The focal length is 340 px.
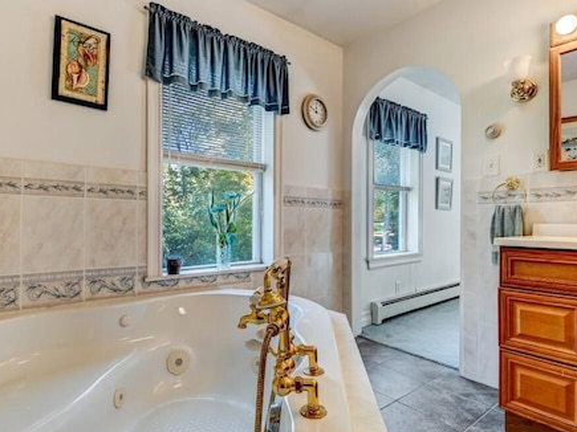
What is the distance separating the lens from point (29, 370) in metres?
1.27

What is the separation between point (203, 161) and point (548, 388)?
2.02m

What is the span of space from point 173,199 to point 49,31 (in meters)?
1.01

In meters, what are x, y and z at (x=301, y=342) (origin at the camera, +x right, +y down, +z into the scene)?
(0.04, 0.45, 1.20)

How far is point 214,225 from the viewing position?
2176 millimetres

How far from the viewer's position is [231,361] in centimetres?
168

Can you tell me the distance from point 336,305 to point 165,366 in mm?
1626

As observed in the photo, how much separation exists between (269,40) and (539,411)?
8.35 ft

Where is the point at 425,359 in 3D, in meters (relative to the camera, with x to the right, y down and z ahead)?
(0.94, 1.00, 2.44)

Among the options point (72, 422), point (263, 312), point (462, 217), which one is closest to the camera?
point (263, 312)

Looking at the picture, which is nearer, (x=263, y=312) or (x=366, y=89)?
(x=263, y=312)

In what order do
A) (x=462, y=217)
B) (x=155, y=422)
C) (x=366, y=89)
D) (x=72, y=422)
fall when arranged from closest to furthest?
(x=72, y=422)
(x=155, y=422)
(x=462, y=217)
(x=366, y=89)

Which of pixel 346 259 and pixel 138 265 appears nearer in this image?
pixel 138 265

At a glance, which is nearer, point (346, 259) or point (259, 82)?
point (259, 82)

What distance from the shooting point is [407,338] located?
2870 millimetres

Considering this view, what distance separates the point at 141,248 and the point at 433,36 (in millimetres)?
2340

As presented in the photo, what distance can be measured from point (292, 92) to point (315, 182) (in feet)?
2.30

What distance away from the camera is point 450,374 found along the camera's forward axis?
7.29ft

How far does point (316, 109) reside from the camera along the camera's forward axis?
271 centimetres

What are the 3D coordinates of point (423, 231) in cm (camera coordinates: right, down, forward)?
(149, 17, 393)

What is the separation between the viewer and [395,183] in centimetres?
380

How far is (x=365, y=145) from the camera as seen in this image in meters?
3.28

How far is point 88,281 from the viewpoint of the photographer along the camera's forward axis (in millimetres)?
1612
